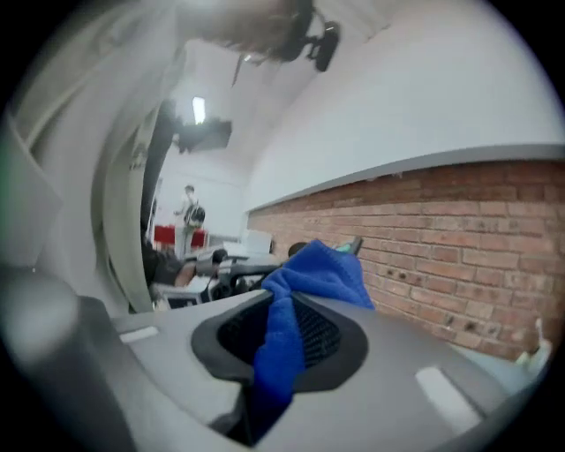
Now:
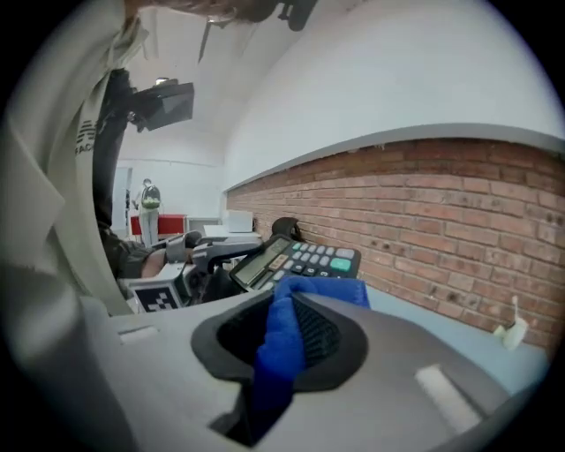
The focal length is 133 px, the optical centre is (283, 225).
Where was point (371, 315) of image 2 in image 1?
on the gripper
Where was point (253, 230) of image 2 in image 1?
[270, 252]
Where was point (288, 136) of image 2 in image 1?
[309, 164]
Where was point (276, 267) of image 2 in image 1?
hidden
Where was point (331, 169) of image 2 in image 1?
[349, 196]
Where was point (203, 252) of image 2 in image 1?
[227, 268]
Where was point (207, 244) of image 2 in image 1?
[231, 262]
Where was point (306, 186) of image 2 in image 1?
[325, 212]
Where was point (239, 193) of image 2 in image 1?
[261, 215]
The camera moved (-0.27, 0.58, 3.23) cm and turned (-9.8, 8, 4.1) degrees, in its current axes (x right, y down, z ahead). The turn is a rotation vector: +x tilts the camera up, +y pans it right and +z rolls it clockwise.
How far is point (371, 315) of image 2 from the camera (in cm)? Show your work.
In image 1: it moves with the camera, so can't triangulate
Depth by eye ≈ 6.1 cm
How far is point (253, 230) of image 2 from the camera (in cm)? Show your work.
In image 1: (270, 252)
Lens distortion: small
Without the rotation = (270, 252) rotated by (9.8, -8, -4.1) degrees = (252, 231)
Disparity in x = 252 - 253 = -1 px, too small to triangulate
Depth by eye ≈ 178.4 cm
